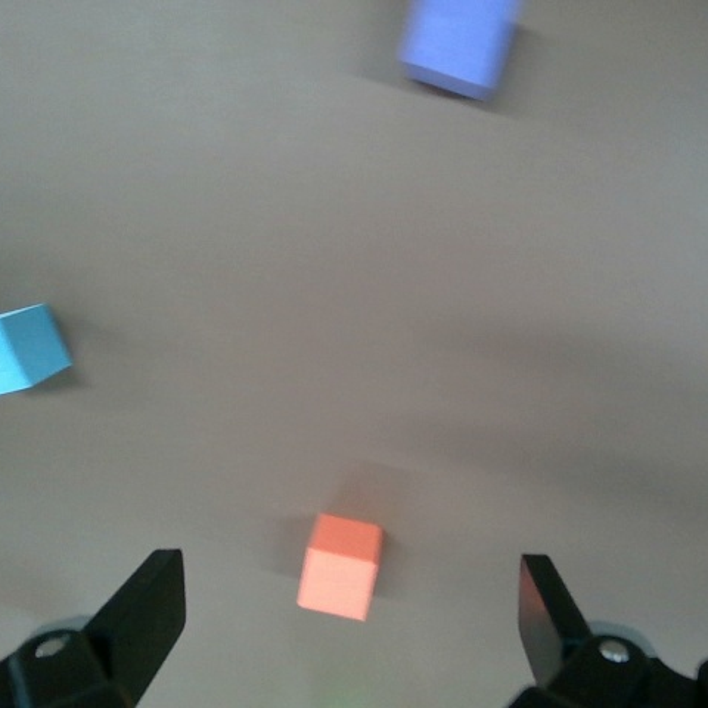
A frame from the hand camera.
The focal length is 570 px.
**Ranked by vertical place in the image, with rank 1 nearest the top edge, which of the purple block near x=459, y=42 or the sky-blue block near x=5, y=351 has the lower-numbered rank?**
The purple block.

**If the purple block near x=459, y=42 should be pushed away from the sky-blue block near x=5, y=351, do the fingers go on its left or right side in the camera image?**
Left.

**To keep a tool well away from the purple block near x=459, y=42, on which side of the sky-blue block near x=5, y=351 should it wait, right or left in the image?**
Left.

